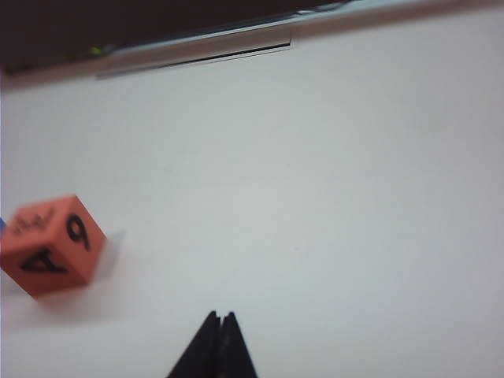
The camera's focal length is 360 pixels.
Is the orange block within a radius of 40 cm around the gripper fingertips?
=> Yes
